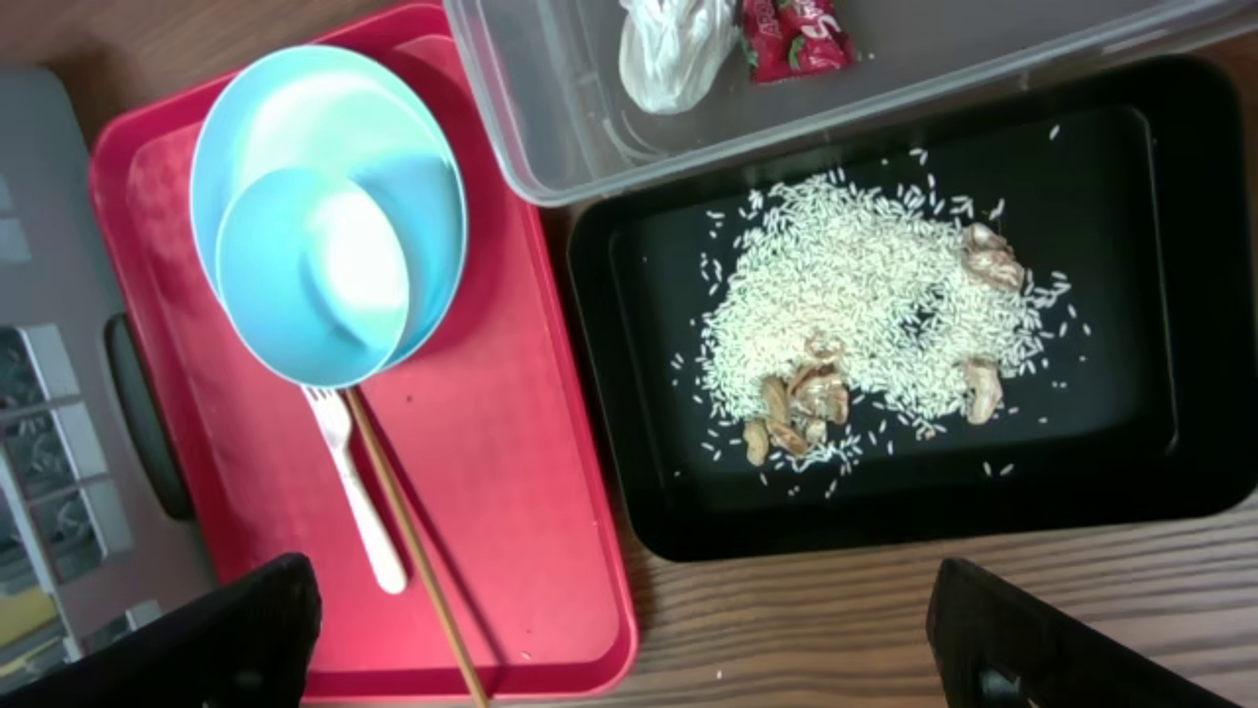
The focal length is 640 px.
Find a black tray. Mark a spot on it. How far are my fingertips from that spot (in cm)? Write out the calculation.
Where the fingertips would meet: pixel (621, 587), depth ≈ 9.5 cm
Black tray: pixel (1125, 193), depth ≈ 27.8 cm
Ahead = object depth - fingertip depth = 27.8 - 9.5 = 18.3 cm
Right of the fingertips ≈ 22.1 cm
Down from the fingertips ≈ -10.5 cm
Straight-line distance = sqrt(ahead^2 + right^2 + down^2) = sqrt(18.3^2 + 22.1^2 + (-10.5)^2) = 30.6 cm
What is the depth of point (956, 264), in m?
0.299
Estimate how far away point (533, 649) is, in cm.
40.5
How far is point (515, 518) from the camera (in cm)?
38.9
